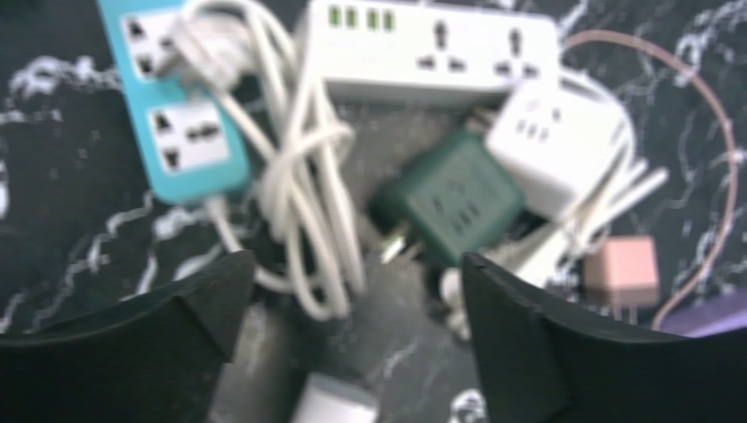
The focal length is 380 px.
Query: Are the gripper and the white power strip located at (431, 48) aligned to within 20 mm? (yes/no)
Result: no
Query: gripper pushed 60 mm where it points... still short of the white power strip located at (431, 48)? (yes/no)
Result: yes
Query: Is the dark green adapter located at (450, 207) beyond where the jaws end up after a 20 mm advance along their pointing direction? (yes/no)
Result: yes
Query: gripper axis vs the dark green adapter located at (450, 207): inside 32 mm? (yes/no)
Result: no
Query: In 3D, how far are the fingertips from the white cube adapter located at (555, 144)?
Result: 132 mm
